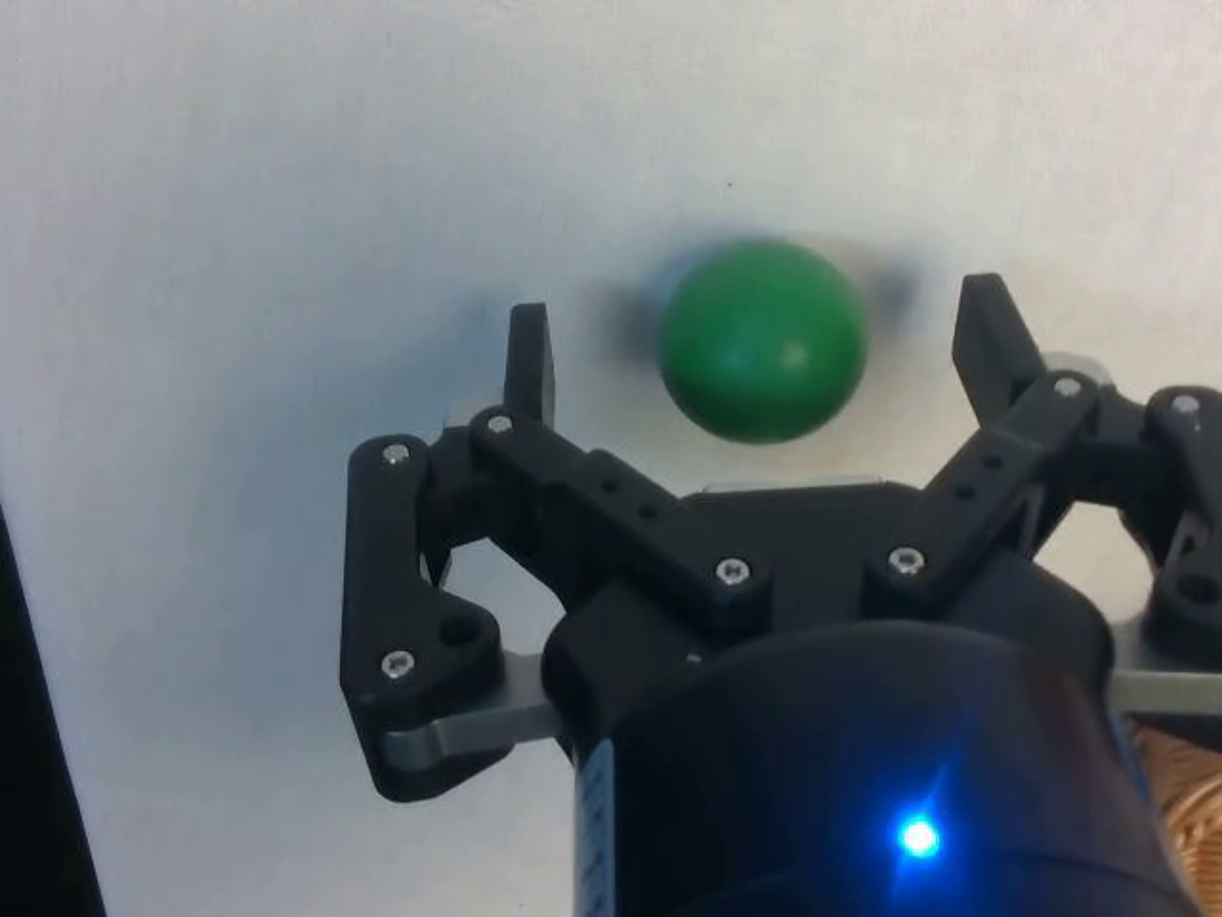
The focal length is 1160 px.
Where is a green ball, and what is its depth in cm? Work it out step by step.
Pixel: (760, 358)
Edge pixels: (661, 342), (865, 342)
Span in the image = 865 − 661 = 204 px
Actual span ≈ 4.2 cm
Distance from the camera = focal length × actual span / span in the image = 1160 × 4.2 / 204 = 23.9 cm
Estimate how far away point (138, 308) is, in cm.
27.1
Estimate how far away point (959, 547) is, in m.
0.135
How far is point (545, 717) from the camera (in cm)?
14.7
